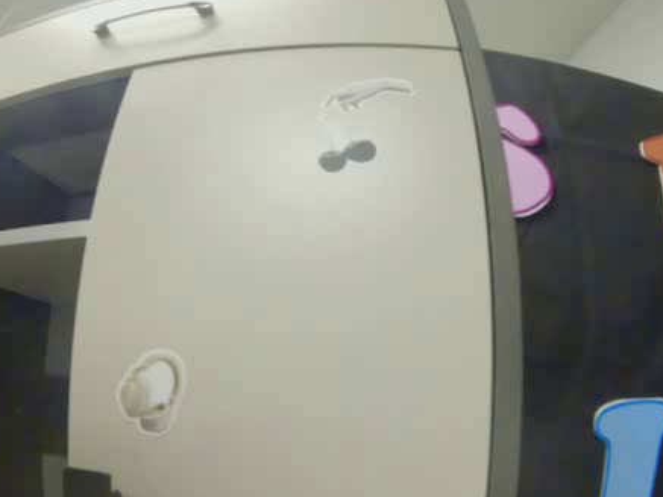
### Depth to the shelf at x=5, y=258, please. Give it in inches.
15.4 inches

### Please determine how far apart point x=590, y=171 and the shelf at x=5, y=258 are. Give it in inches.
31.3 inches

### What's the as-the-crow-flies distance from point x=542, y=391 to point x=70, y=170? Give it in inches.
27.6 inches

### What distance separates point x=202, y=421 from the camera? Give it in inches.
10.1 inches

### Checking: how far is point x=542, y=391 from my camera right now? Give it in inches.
23.6 inches

